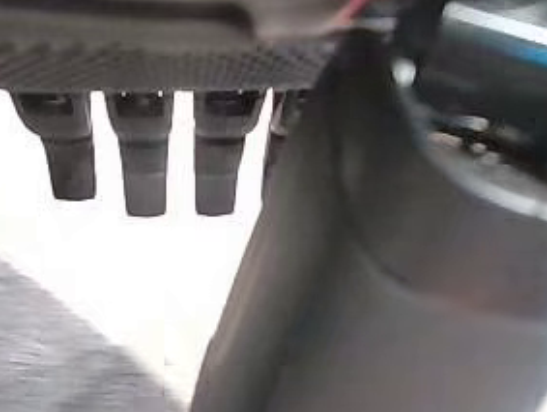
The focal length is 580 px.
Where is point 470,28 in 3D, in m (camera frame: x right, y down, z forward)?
(0.016, -0.015, 0.052)

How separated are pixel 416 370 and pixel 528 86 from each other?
2.6cm

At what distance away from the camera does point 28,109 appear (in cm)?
12.8

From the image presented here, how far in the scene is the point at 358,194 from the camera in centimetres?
4.9

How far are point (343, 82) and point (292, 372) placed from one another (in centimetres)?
2.7

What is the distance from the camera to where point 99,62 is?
0.077 m

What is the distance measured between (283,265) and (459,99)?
2.1cm

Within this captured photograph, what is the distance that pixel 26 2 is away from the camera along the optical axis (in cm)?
5.3

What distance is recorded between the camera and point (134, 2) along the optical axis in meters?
0.054

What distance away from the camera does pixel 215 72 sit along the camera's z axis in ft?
0.256

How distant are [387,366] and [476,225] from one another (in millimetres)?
15

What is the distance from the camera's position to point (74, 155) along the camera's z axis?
0.161 metres

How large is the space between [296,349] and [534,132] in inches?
1.10

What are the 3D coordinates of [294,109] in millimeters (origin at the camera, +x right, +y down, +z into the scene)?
(4, -21, 128)

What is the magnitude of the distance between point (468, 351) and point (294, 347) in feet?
0.048

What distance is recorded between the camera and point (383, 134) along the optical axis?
0.049 meters

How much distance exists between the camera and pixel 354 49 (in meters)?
0.057

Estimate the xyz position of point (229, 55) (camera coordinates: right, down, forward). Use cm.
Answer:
(-0.6, -1.8, 7.1)
